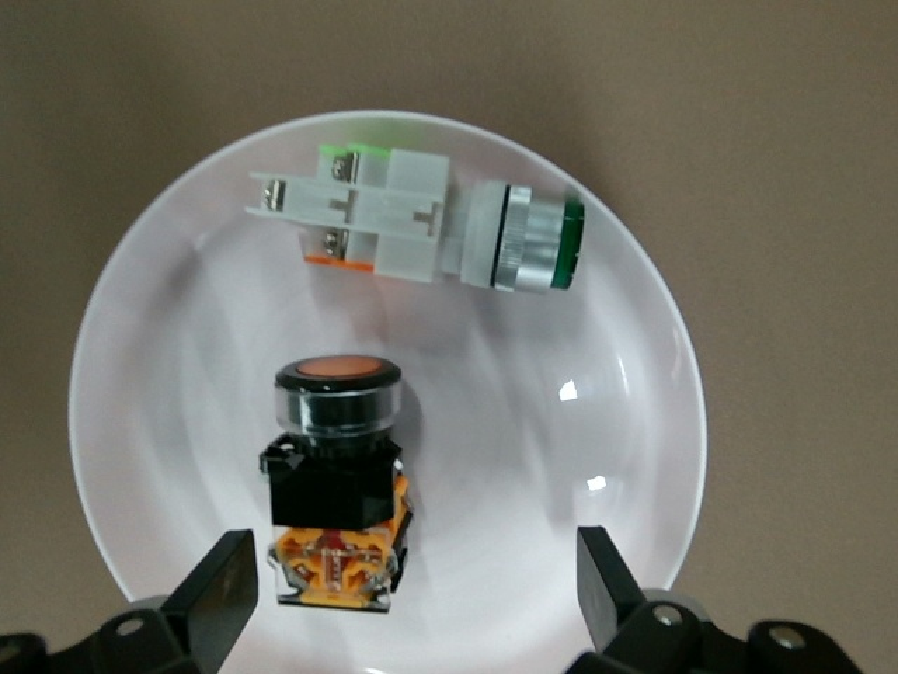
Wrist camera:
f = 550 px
the white-and-green component at (421, 222) gripper-relative location ... right: 0.3 centimetres / up: 9.1 centimetres / back: 2.5 centimetres
Wrist image vertical direction from the gripper's centerline for the orange switch at (337, 478) ... up
viewer distance to the orange switch at (337, 478) ... 14.4 centimetres
left or right from the jaws to the orange switch at (337, 478) ... left
